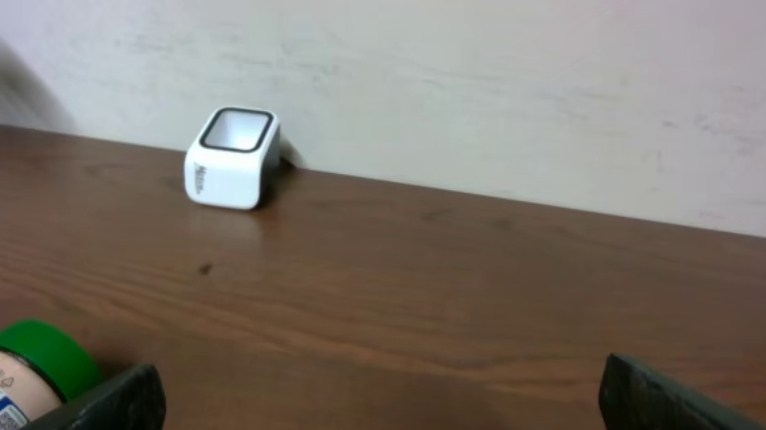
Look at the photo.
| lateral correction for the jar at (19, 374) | left |
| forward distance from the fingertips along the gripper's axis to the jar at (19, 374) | 9 centimetres |
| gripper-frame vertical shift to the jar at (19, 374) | down 8 centimetres |
